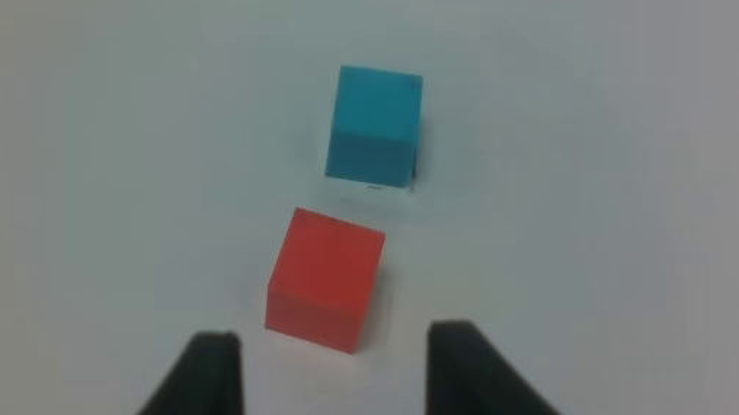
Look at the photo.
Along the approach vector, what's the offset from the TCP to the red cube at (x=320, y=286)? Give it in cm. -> 21.2 cm in the pointing direction.
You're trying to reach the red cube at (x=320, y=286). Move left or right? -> Right, that's it.
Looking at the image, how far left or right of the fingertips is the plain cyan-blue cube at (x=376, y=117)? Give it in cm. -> It's 4.3 cm right.
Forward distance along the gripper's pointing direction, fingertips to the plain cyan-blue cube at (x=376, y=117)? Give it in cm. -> The plain cyan-blue cube at (x=376, y=117) is 28.6 cm ahead.
